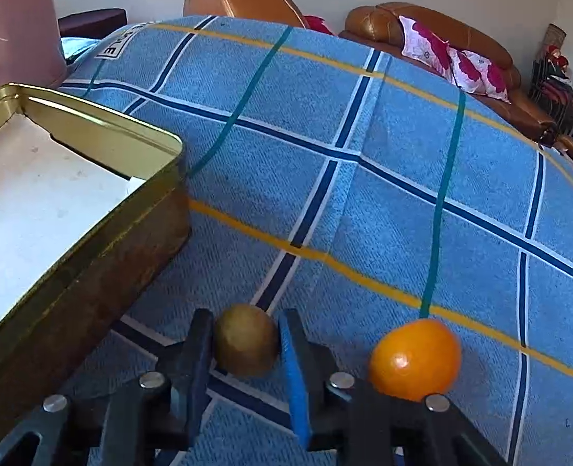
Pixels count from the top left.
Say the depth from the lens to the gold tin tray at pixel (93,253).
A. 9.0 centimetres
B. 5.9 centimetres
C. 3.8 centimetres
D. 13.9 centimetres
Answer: A. 9.0 centimetres
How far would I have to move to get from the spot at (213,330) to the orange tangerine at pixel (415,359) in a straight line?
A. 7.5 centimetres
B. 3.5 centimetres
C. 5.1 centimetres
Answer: A. 7.5 centimetres
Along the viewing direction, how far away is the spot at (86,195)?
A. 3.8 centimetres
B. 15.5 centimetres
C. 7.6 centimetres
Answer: B. 15.5 centimetres
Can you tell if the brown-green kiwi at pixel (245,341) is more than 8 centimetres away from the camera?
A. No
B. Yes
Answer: B. Yes
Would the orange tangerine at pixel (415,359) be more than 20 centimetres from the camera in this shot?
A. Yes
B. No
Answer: B. No
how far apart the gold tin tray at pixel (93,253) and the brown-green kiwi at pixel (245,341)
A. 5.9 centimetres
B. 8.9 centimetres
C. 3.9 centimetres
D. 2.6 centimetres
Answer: A. 5.9 centimetres
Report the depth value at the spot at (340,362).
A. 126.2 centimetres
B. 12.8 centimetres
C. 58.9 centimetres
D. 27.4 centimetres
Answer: B. 12.8 centimetres
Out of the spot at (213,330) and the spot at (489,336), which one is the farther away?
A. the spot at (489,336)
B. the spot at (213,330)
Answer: A. the spot at (489,336)
